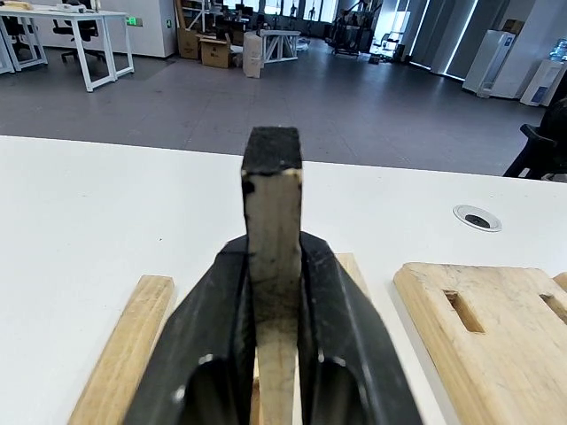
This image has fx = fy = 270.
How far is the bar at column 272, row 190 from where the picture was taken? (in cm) approx. 5.9 centimeters
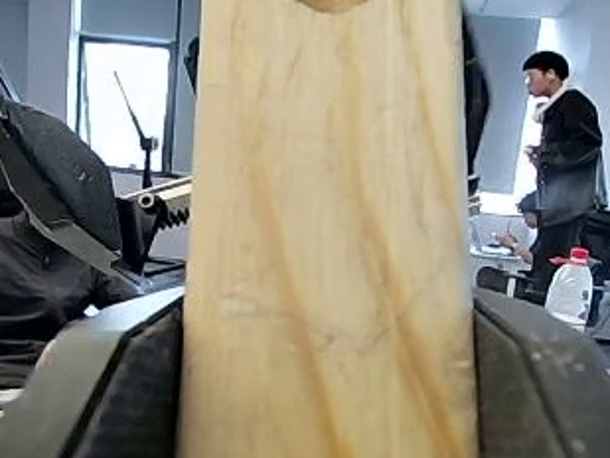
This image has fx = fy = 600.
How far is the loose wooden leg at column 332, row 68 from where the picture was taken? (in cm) approx. 8.7 centimeters
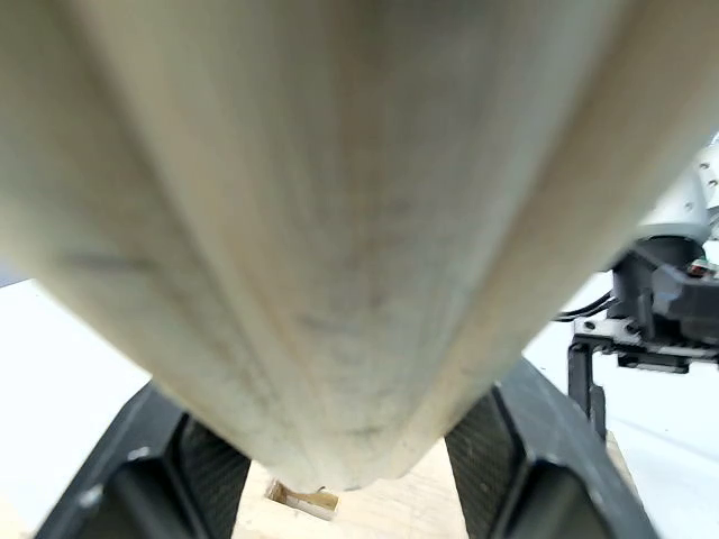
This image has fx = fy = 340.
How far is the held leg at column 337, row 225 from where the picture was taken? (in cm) approx. 3.8 centimeters
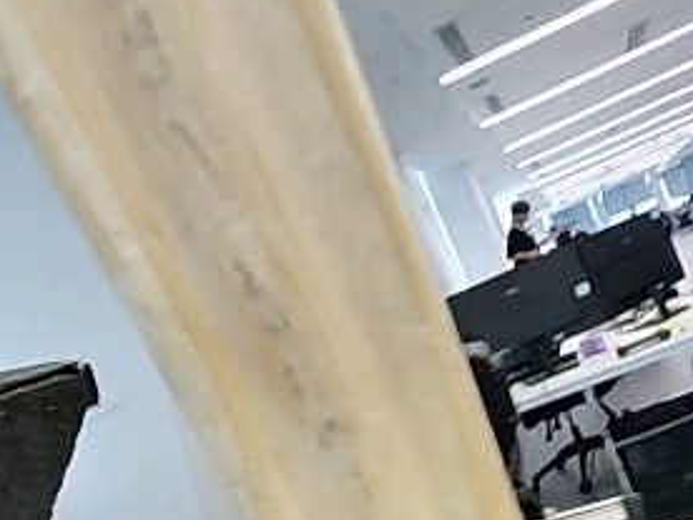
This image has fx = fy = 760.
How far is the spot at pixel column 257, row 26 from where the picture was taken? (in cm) approx. 19.1 centimeters
